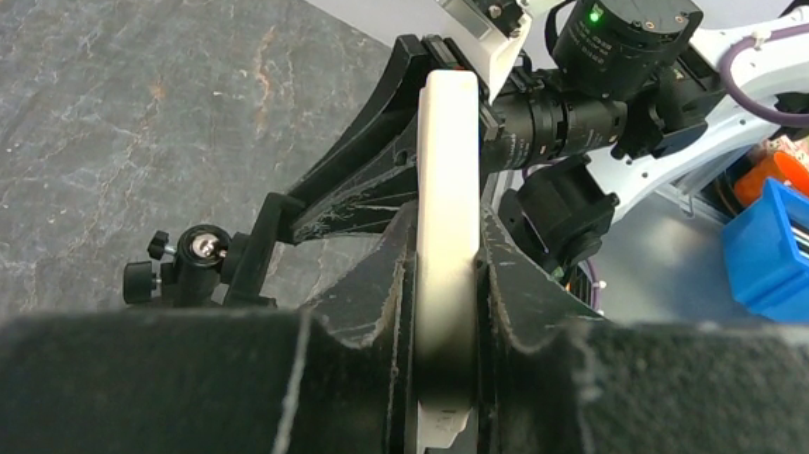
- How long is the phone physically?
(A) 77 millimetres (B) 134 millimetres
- A
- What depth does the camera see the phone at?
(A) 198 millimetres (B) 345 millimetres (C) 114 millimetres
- C
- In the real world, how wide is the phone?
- 11 millimetres.
